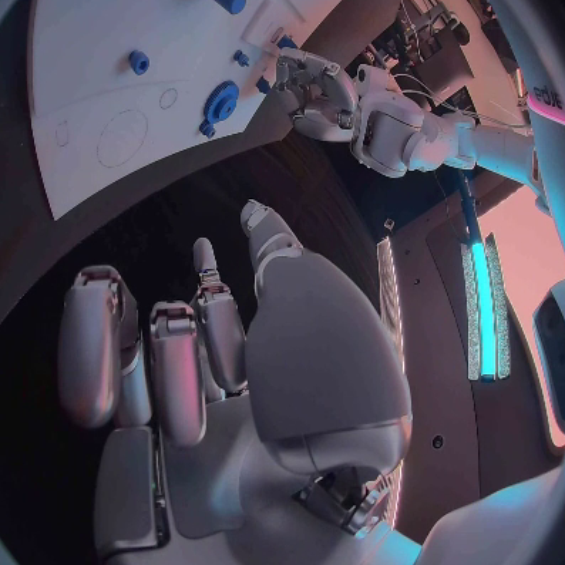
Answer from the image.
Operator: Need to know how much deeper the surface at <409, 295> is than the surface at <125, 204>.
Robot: 58.2 in
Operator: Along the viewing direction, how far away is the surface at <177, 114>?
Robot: 7.1 in
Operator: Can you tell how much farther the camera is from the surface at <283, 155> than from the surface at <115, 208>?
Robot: 51.8 in
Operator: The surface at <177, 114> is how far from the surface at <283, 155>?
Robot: 60.0 in
